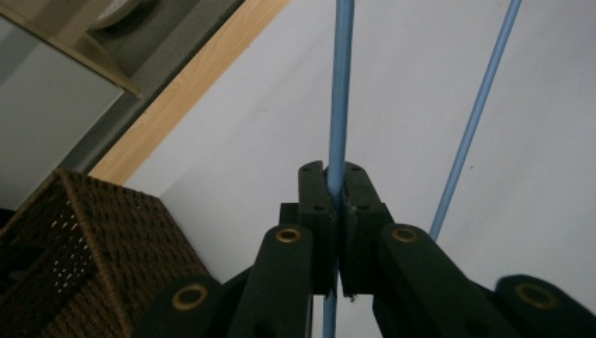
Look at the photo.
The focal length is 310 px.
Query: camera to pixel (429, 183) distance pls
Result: Approximately 272 mm
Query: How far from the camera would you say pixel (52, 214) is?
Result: Approximately 298 mm
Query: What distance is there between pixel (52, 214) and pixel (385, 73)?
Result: Approximately 364 mm
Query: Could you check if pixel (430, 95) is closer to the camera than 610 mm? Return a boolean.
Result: True
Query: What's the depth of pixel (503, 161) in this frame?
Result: Approximately 255 mm
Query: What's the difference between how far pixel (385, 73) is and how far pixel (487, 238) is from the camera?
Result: Approximately 75 mm
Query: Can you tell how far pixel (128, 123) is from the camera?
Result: Approximately 1345 mm
